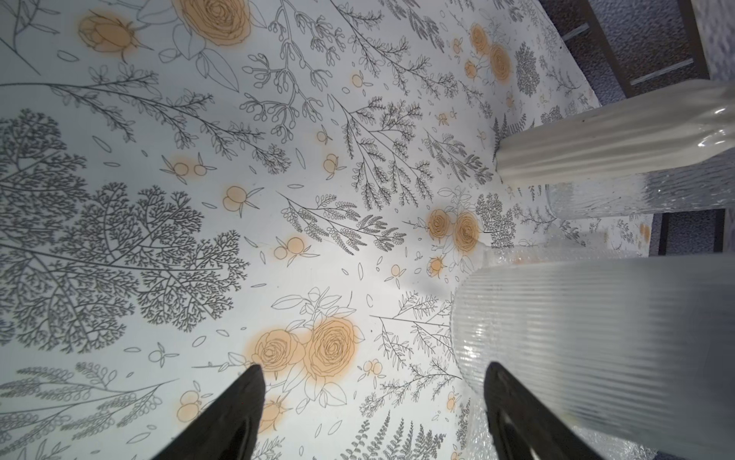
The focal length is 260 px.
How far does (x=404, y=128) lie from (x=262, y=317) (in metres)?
0.181

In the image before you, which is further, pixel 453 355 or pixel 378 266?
pixel 453 355

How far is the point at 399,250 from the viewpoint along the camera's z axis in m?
0.227

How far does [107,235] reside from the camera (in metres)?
0.130

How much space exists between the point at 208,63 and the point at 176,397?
0.592ft

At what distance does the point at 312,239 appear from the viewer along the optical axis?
0.608ft

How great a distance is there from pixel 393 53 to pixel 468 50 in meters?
0.105

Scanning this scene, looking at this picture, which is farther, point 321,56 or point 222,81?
point 321,56

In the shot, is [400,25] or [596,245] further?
[596,245]

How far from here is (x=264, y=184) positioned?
0.553ft

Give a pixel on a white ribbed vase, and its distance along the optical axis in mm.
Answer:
[596,135], 217 mm

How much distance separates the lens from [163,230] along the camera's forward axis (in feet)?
0.465

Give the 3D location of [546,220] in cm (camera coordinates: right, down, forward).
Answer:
(24.4, -1.1, 35.9)

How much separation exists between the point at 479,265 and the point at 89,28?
328 millimetres

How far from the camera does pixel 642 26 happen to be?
1.229 feet

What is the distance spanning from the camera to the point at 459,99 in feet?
0.873

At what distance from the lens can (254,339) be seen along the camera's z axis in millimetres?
166

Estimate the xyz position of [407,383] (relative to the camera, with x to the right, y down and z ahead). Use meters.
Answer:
(0.033, 0.130, 0.232)
